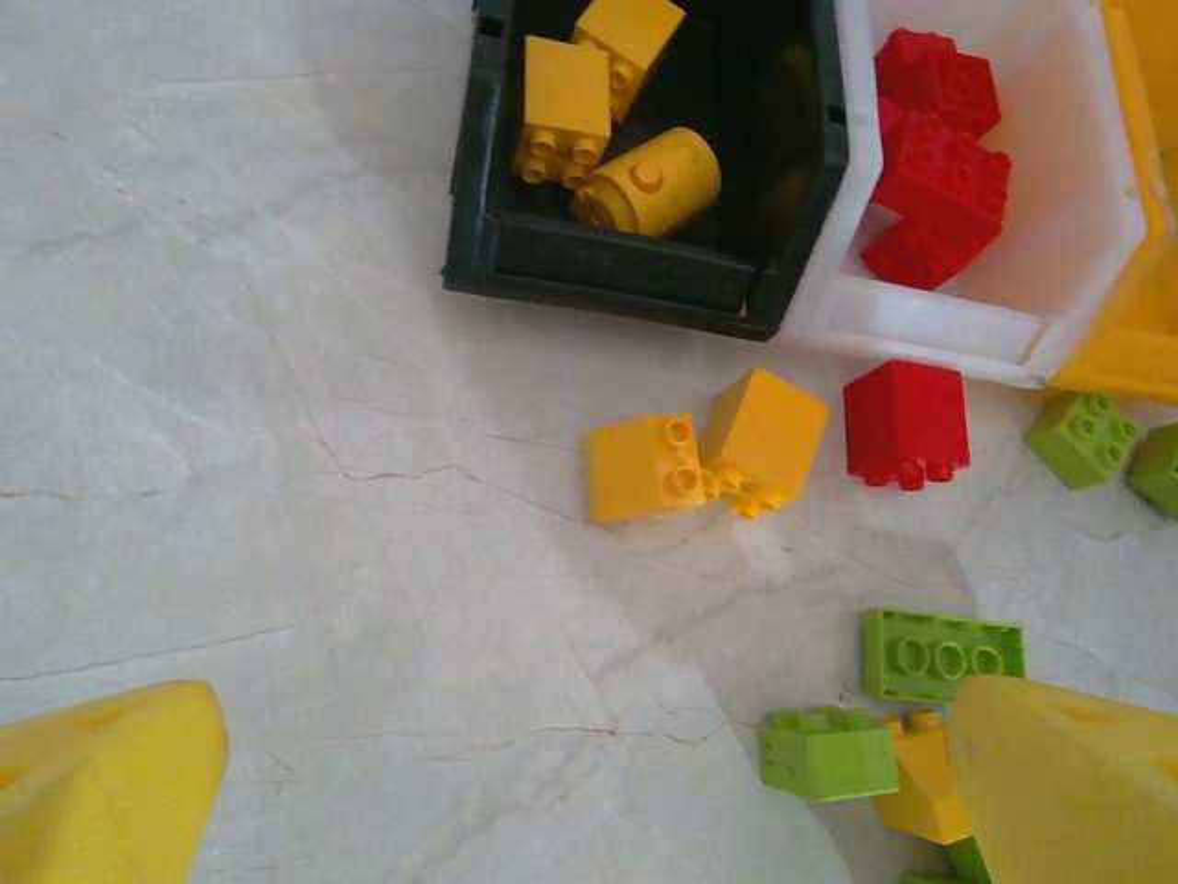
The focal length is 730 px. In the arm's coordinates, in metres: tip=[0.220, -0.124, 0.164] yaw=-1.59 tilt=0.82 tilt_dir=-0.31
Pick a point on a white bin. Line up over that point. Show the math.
White bin: at (1007, 321)
Spot straight below the gripper: (443, 698)
Gap right in the picture: about 0.200 m
Gap up in the picture: about 0.134 m
Picture right, in the arm's axes = (cos(yaw), sin(yaw)) = (cos(-1.59), sin(-1.59)) = (-0.019, -1.000)
Picture up, in the arm's axes = (-sin(yaw), cos(yaw)) = (1.000, -0.019)
Move = gap right * picture right + gap up * picture up = 0.200 * (-0.019, -1.000) + 0.134 * (1.000, -0.019) = (0.130, -0.203) m
Goal = tip + move = (0.220, -0.124) + (0.130, -0.203) = (0.350, -0.327) m
Distance to move = sqrt(0.130^2 + (-0.203)^2) = 0.241 m
Lined up to begin with (within 0.02 m)? 0.241 >= 0.02, so no
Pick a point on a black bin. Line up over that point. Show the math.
Black bin: at (750, 78)
Spot straight below the gripper: (443, 698)
Gap right in the picture: about 0.104 m
Gap up in the picture: about 0.233 m
Picture right, in the arm's axes = (cos(yaw), sin(yaw)) = (cos(-1.59), sin(-1.59)) = (-0.019, -1.000)
Picture up, in the arm's axes = (-sin(yaw), cos(yaw)) = (1.000, -0.019)
Move = gap right * picture right + gap up * picture up = 0.104 * (-0.019, -1.000) + 0.233 * (1.000, -0.019) = (0.231, -0.108) m
Goal = tip + move = (0.220, -0.124) + (0.231, -0.108) = (0.451, -0.232) m
Distance to move = sqrt(0.231^2 + (-0.108)^2) = 0.255 m
Lined up to begin with (within 0.02 m)? 0.255 >= 0.02, so no
